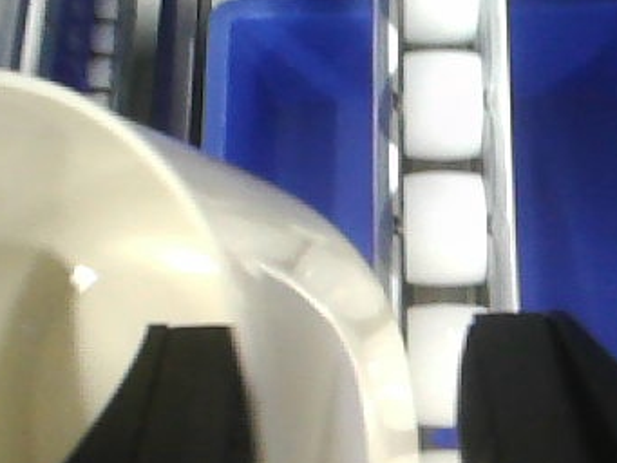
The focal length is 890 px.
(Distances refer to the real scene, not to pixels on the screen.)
Input: Any idea how far pixel (498, 113) is from pixel (534, 440)?
Output: 6.1 inches.
Input: Range to pixel (66, 297)?
Output: 7.6 inches.
Input: depth from camera for pixel (567, 384)
Output: 3.9 inches.
